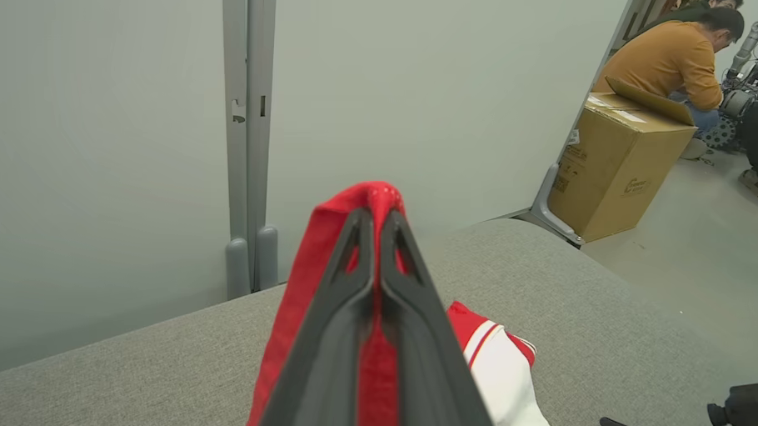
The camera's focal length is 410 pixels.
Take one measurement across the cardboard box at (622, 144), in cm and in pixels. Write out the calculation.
Real size ≈ 48.9 cm
Opposite edges: (571, 226), (654, 95)
Apparent size = √((654 - 571)² + (226 - 95)²) = 155 px
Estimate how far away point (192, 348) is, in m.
0.38
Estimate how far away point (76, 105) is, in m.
0.42
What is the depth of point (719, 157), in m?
2.21
